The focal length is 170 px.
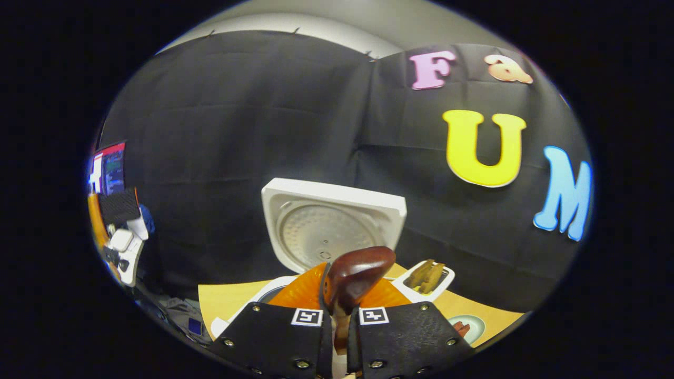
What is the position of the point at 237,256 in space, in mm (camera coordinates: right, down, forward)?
(-558, 398, 757)

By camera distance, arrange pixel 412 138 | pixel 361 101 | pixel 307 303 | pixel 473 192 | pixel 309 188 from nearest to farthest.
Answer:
pixel 307 303 → pixel 309 188 → pixel 473 192 → pixel 412 138 → pixel 361 101

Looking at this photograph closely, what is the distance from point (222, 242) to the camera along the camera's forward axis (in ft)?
2.290

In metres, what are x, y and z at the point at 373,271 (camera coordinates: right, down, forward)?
(0.017, 0.045, 0.075)

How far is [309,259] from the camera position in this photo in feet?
0.985

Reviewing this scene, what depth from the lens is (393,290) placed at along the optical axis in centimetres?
9.1

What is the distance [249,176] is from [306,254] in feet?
2.031

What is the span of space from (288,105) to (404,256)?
984 mm

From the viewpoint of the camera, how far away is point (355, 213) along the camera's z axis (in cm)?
23.1

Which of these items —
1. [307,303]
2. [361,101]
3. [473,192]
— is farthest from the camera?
[361,101]

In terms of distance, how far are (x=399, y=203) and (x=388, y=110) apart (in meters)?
0.654

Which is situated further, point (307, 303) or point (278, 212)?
point (278, 212)

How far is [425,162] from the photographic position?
55.5cm

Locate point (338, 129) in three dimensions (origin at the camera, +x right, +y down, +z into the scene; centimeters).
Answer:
(0.4, -37.5, 82.7)

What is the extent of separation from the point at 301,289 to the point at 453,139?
63.1 centimetres

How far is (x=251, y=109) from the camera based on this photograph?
0.660 m

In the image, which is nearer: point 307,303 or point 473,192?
point 307,303

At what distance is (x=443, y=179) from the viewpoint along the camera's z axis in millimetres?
501

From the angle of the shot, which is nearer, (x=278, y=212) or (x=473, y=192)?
(x=278, y=212)

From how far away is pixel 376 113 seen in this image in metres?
0.718

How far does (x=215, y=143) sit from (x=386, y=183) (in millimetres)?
817

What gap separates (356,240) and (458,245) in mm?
444

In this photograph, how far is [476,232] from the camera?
15.51 inches
